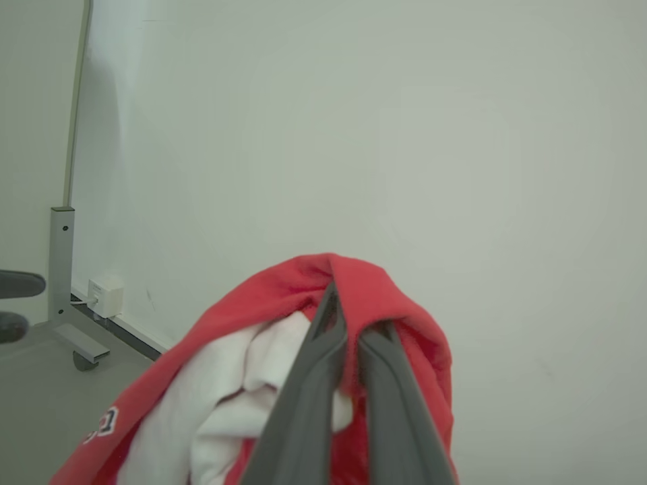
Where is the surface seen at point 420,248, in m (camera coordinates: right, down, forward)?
(0.171, 0.011, 0.575)

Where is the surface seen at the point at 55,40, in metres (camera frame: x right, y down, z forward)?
(-0.544, -0.412, 0.719)

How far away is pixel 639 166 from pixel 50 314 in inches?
48.70

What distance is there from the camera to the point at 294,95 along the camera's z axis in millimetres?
666

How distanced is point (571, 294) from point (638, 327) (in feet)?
0.342

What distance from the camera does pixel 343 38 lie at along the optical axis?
0.611 meters

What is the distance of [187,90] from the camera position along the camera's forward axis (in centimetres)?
78.9

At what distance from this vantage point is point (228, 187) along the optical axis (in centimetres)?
76.0

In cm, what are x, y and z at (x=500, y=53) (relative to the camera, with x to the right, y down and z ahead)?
(27.0, -29.2, 49.6)

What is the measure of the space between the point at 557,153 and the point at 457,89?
18.5cm

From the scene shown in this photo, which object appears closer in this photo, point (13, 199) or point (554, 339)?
point (554, 339)

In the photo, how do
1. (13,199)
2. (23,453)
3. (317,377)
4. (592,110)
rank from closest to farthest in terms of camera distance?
(317,377) → (592,110) → (23,453) → (13,199)

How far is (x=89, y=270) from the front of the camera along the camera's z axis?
3.377 feet

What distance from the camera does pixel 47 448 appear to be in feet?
2.050

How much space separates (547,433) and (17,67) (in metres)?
1.193

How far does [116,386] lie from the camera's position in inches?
31.99

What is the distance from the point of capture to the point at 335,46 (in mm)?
619

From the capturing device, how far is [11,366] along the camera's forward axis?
79.5 cm

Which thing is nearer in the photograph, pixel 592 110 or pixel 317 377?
pixel 317 377

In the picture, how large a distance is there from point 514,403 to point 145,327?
0.925m

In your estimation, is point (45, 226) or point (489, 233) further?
point (45, 226)

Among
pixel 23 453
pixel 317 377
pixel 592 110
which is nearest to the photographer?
pixel 317 377

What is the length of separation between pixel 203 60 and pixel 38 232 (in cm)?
53.1
